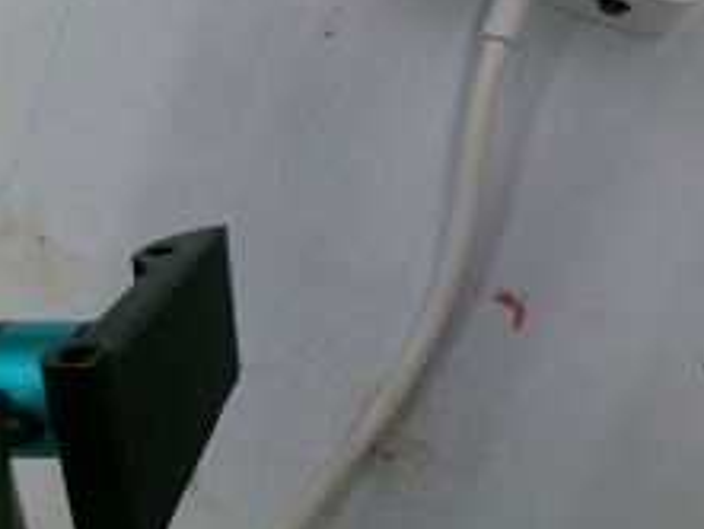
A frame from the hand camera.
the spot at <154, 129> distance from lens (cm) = 20.6
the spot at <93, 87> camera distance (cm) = 20.9
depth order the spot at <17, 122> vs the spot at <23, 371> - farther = spot at <17, 122>
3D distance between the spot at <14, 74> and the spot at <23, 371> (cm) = 16.0
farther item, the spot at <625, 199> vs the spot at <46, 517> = spot at <46, 517>
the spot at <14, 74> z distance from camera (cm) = 21.3
